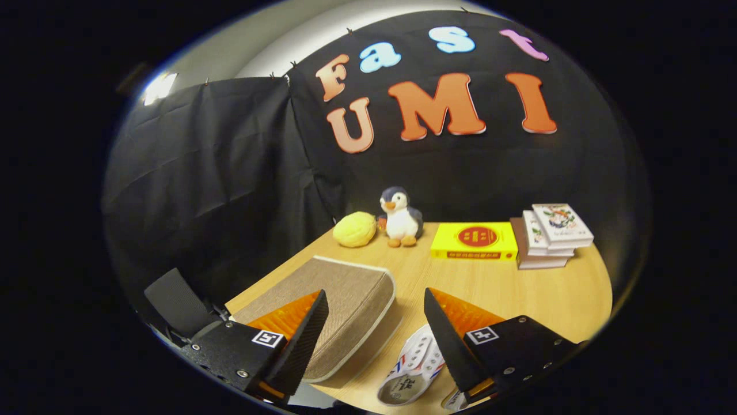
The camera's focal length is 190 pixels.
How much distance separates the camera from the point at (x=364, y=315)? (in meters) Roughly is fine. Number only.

0.24

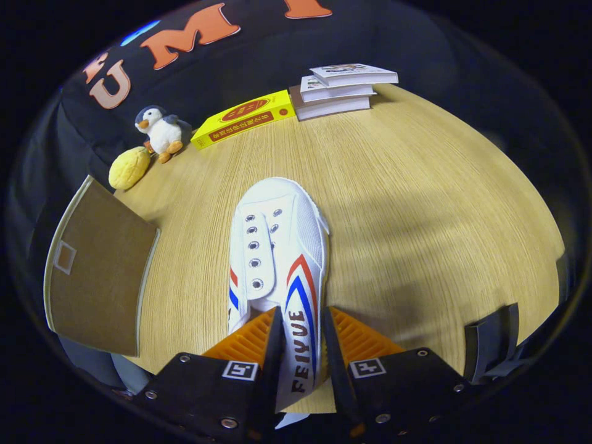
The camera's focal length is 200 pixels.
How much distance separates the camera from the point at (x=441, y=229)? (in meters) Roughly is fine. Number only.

0.16

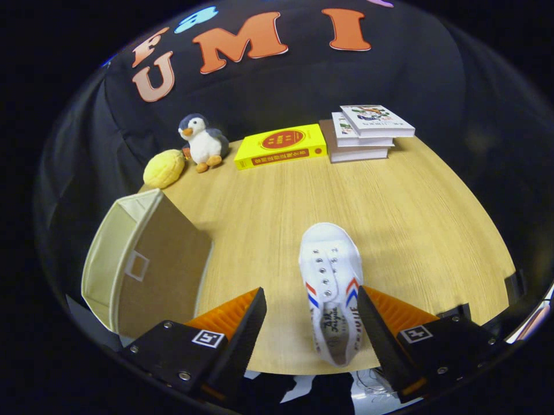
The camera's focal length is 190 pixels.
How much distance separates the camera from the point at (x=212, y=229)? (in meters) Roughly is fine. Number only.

0.39

